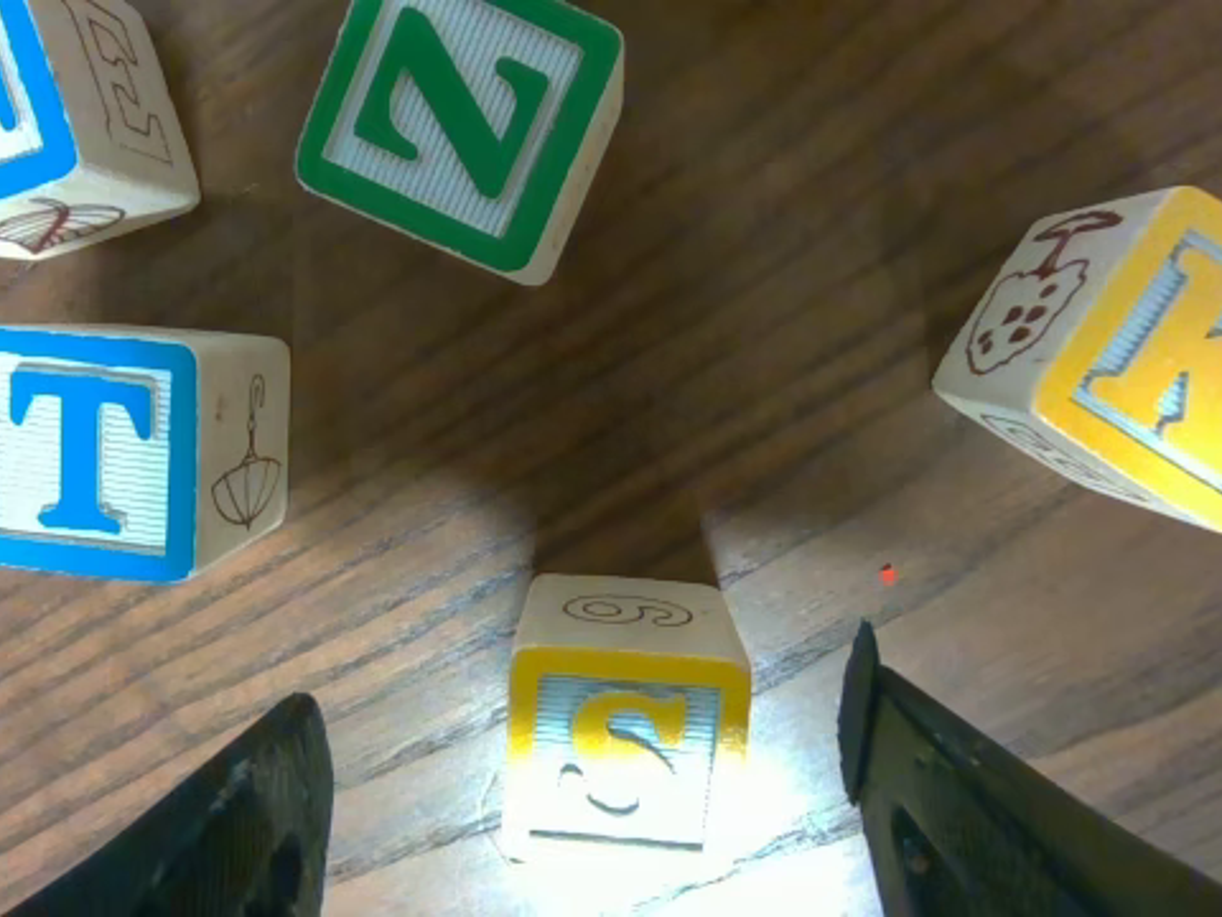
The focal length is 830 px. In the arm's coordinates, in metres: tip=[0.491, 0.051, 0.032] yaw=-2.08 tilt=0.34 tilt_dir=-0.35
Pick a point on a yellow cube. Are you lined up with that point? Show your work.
Yellow cube: at (632, 676)
Where the gripper would land: (571, 731)
Offset right in the picture ≈ 0.007 m
Offset up in the picture ≈ 0.007 m
Picture right, in the arm's axes = (cos(yaw), sin(yaw)) = (cos(-2.08), sin(-2.08)) = (-0.487, -0.873)
Picture up, in the arm's axes = (-sin(yaw), cos(yaw)) = (0.873, -0.487)
Move = offset right * picture right + offset up * picture up = 0.007 * (-0.487, -0.873) + 0.007 * (0.873, -0.487) = (0.003, -0.010) m
New position = tip + move = (0.491, 0.051) + (0.003, -0.010) = (0.494, 0.041) m
Length of the move = sqrt(0.003^2 + (-0.010)^2) = 0.010 m
Lined up (within 0.02 m)? 0.010 < 0.02, so yes
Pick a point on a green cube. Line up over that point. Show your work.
Green cube: at (467, 105)
Where the gripper would land: (571, 731)
Offset right in the picture ≈ -0.012 m
Offset up in the picture ≈ 0.073 m
Picture right, in the arm's axes = (cos(yaw), sin(yaw)) = (cos(-2.08), sin(-2.08)) = (-0.487, -0.873)
Picture up, in the arm's axes = (-sin(yaw), cos(yaw)) = (0.873, -0.487)
Move = offset right * picture right + offset up * picture up = -0.012 * (-0.487, -0.873) + 0.073 * (0.873, -0.487) = (0.070, -0.025) m
New position = tip + move = (0.491, 0.051) + (0.070, -0.025) = (0.561, 0.026) m
Length of the move = sqrt(0.070^2 + (-0.025)^2) = 0.074 m
Lined up already (within 0.02 m)? 0.074 >= 0.02, so no
